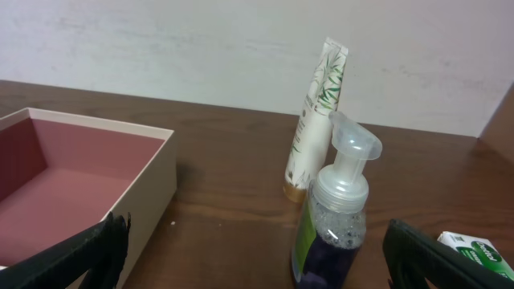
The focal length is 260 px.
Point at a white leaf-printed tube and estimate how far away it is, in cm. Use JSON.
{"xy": [311, 140], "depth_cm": 30.8}
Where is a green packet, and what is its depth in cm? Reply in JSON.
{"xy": [475, 247], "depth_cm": 28.4}
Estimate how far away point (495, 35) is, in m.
0.51
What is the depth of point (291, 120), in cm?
58.4
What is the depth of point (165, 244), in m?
0.28
